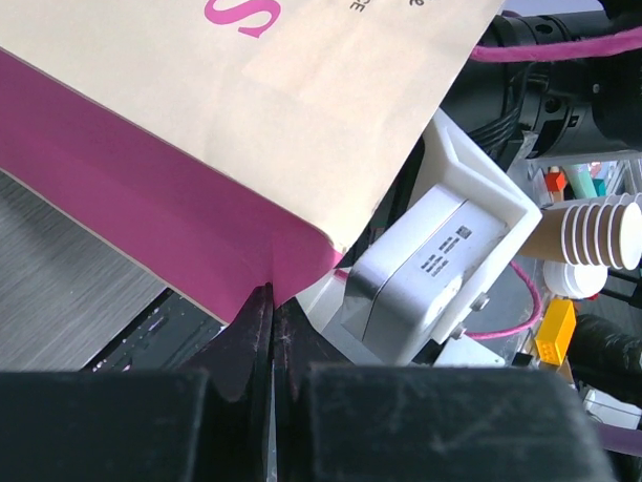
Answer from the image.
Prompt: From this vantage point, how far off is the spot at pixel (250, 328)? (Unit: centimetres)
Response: 10.3 cm.

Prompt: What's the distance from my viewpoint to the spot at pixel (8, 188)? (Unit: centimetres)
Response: 27.6 cm.

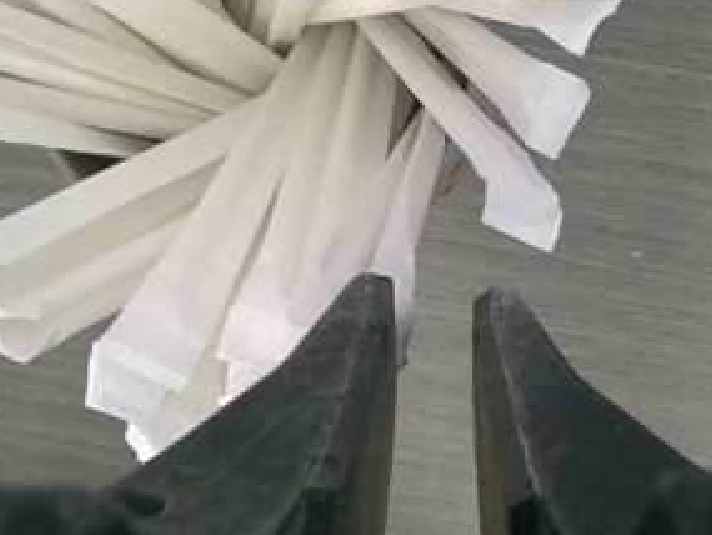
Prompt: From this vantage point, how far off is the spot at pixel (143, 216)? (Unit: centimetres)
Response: 20.3 cm.

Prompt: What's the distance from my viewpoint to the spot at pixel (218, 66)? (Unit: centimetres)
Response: 21.7 cm.

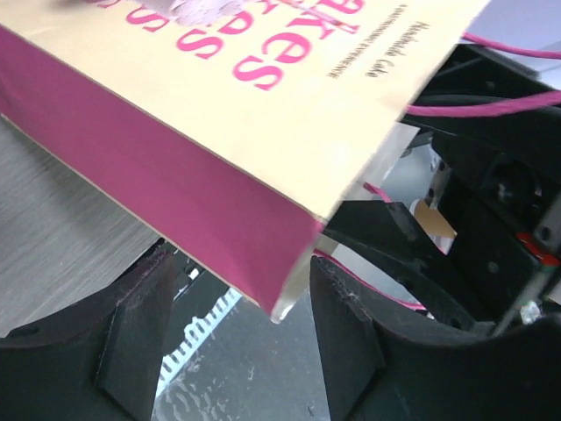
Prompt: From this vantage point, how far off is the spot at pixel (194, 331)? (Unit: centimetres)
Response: 42.8 cm.

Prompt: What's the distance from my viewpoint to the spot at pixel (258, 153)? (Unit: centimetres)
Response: 14.3 cm.

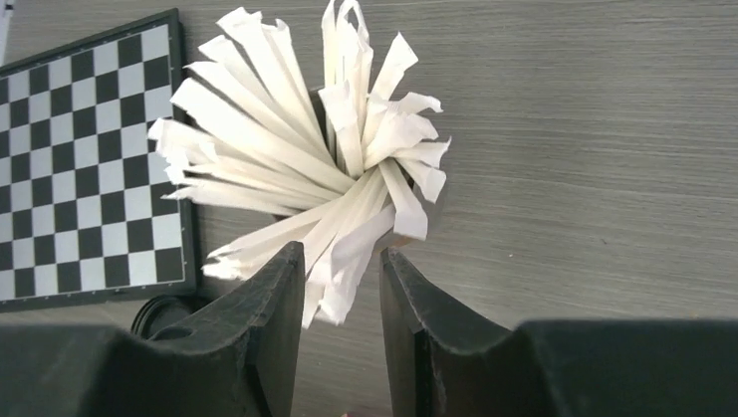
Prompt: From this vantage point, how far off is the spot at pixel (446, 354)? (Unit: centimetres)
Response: 5.5 cm.

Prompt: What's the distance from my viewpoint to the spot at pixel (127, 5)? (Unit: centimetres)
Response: 51.0 cm.

